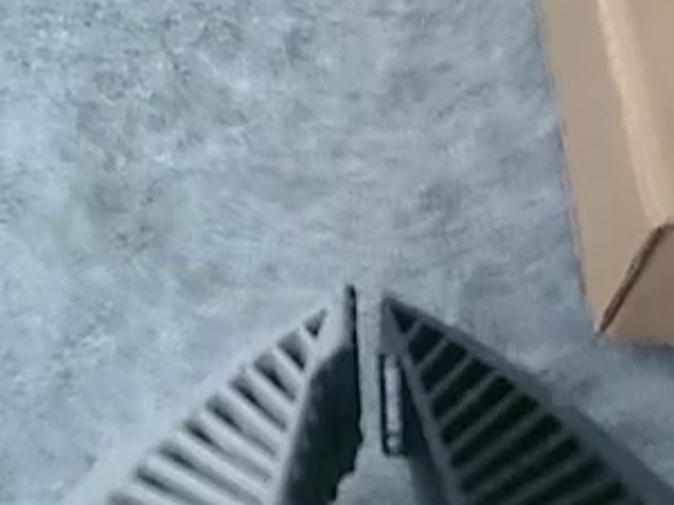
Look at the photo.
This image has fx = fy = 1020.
<question>How far are the spot at pixel (578,61) and the spot at pixel (249,330) from each other, in meters? No need to be exact. Return JSON.</question>
<answer>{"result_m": 0.08}</answer>
<question>How far are the spot at pixel (34,350) and the spot at pixel (472,80) from each other, in meters? No need to be exact. Return JSON.</question>
<answer>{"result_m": 0.11}</answer>
<question>How far are the spot at pixel (578,28) and the spot at pixel (14,37) from each other, in meters? No need to be exact. Return JSON.</question>
<answer>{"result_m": 0.12}</answer>
<question>How far back from the lens is the spot at pixel (472,80), in meters? No need to be exact. Return JSON.</question>
<answer>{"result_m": 0.23}</answer>
<question>Report the depth value at the spot at pixel (578,28). (in meters) No need to be exact. Return JSON.</question>
<answer>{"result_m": 0.20}</answer>
